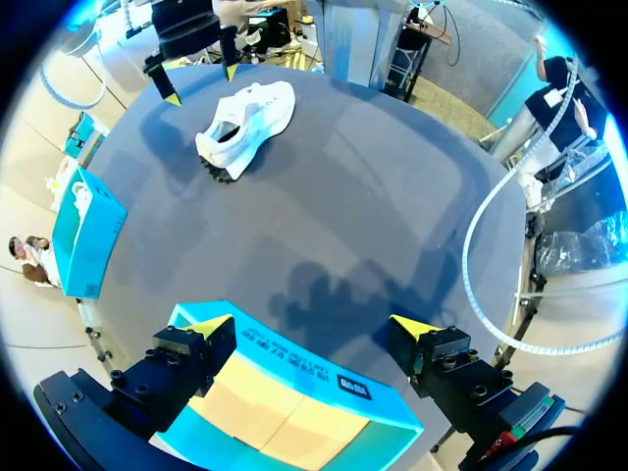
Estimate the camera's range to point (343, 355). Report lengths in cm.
31.9 centimeters.
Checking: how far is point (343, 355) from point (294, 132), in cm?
46.6 centimeters.
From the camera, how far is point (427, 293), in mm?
336 millimeters.
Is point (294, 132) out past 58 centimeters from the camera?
Nope.
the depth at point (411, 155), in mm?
401 millimeters.
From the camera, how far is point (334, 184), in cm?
39.1 centimeters.
